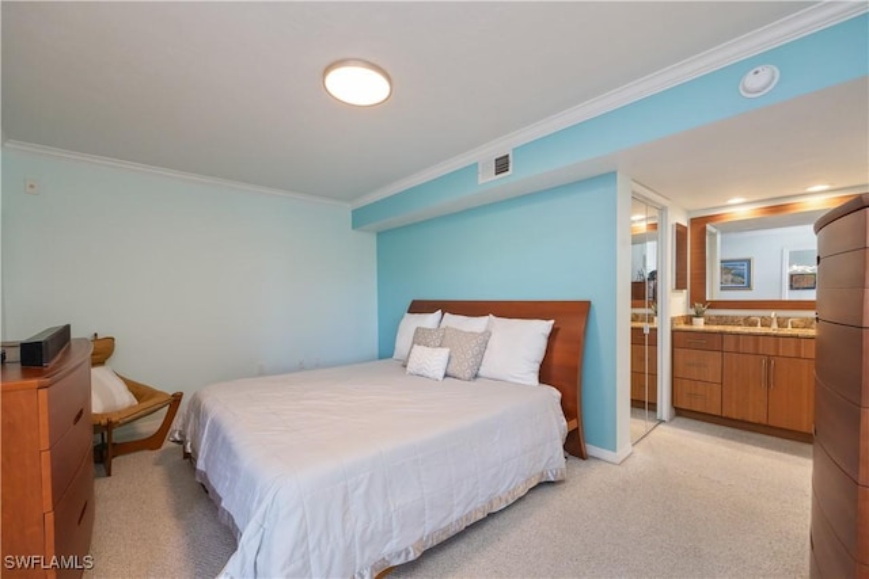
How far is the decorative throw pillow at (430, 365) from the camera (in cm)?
281.5
